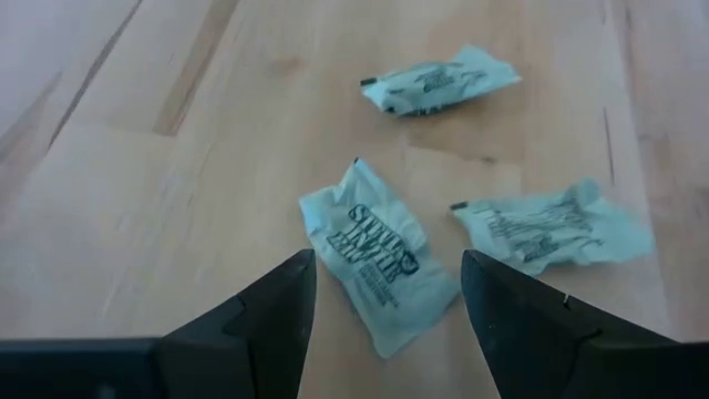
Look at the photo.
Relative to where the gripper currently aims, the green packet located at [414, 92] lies 1.1 centimeters right and 4.8 centimeters up.
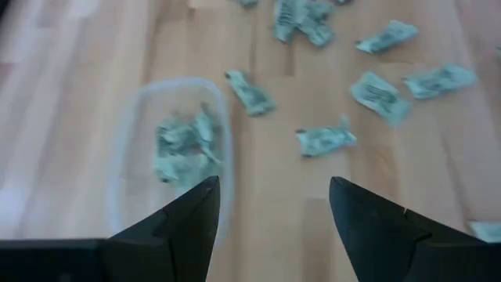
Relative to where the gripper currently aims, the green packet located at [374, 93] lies 10.8 centimeters right and 1.7 centimeters up.
